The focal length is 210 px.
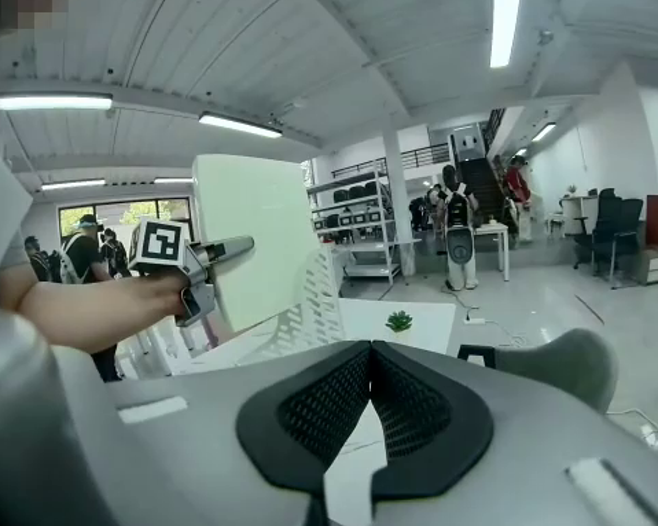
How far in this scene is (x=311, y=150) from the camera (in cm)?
414.0

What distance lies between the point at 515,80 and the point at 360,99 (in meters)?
2.429

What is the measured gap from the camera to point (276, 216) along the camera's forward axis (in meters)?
0.428

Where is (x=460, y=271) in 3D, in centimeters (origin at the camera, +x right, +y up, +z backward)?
(168.4, -14.1, -234.2)

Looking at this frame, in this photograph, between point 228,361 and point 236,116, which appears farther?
point 236,116

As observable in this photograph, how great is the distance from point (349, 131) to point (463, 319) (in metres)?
3.764

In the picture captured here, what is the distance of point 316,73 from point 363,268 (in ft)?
9.845

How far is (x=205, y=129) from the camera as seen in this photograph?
8.989 feet

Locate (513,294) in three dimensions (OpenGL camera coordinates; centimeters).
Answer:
(211.1, -43.8, -184.9)

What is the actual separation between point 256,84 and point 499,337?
3700 millimetres

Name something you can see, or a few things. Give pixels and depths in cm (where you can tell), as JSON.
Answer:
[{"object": "holder", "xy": [301, 311]}, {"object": "folder", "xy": [261, 242], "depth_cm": 40.3}]

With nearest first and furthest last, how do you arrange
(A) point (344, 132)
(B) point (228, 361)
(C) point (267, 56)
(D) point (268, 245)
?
(D) point (268, 245) → (B) point (228, 361) → (C) point (267, 56) → (A) point (344, 132)

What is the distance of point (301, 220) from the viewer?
0.466 metres

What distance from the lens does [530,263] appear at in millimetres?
2397

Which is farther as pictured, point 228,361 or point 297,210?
point 228,361

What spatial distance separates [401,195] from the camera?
10.734 ft

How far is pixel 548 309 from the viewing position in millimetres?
1346

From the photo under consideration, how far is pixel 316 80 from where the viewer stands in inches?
80.42
